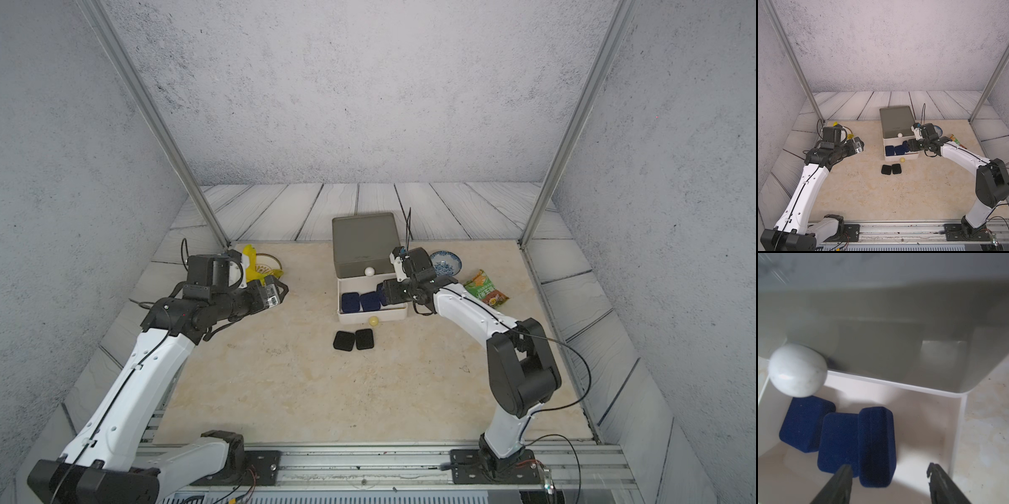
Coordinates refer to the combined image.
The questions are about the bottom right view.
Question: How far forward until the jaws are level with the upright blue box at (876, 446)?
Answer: Approximately 0.03 m.

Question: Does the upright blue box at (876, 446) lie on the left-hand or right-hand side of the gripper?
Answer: I'd say left.

